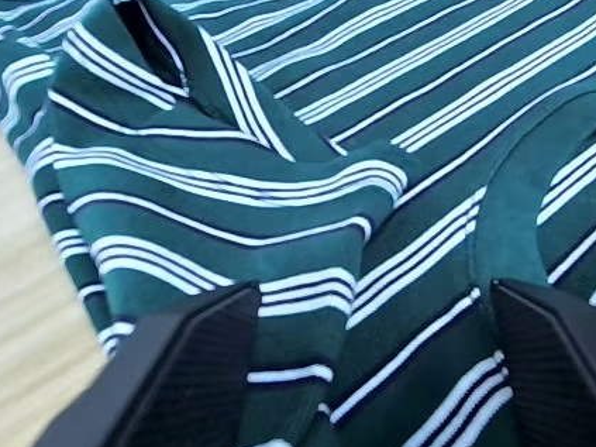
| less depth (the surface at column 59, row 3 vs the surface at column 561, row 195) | The surface at column 561, row 195. |
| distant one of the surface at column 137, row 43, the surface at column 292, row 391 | The surface at column 137, row 43. |
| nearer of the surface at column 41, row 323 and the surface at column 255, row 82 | The surface at column 41, row 323. |
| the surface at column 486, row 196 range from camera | 126 mm. |
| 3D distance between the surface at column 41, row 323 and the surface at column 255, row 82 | 106 mm. |
